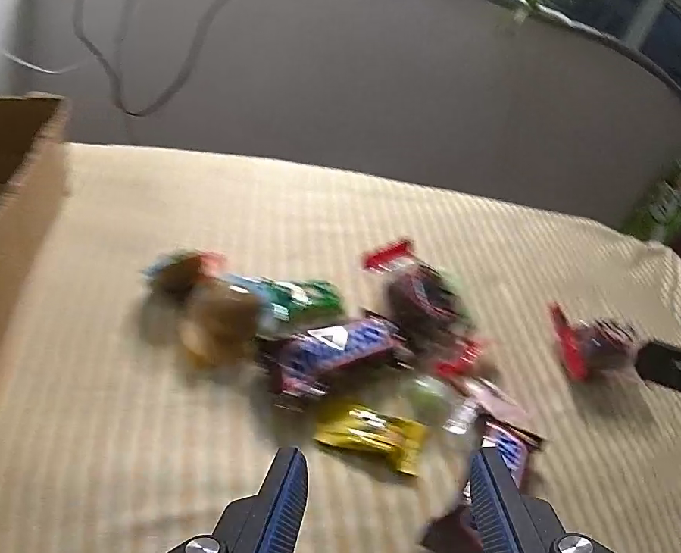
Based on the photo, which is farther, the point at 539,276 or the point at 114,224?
the point at 539,276

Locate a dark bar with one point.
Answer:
(513, 455)

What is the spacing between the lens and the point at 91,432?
0.163m

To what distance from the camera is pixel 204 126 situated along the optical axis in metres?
0.655

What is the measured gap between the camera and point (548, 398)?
0.793 feet

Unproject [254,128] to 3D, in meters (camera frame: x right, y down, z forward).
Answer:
(-0.131, -0.225, 0.674)

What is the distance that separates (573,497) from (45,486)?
23.9 cm

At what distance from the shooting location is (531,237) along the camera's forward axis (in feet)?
1.227

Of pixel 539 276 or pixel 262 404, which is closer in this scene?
pixel 262 404

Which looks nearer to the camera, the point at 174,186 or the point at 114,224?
the point at 114,224

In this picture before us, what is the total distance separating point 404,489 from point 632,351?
0.545ft

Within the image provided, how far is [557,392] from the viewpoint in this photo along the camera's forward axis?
0.810 feet

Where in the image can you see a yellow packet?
(372, 435)

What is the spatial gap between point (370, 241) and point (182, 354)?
150 millimetres

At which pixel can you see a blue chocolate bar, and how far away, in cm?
(334, 348), 20.8 cm

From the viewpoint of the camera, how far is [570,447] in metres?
0.217

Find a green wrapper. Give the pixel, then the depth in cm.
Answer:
(300, 297), 24.2 cm

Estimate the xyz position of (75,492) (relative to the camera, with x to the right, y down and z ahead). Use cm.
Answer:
(-10.3, 7.6, 14.1)

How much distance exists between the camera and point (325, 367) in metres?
0.200

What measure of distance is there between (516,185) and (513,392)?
659mm

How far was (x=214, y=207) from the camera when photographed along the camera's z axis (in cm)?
29.4
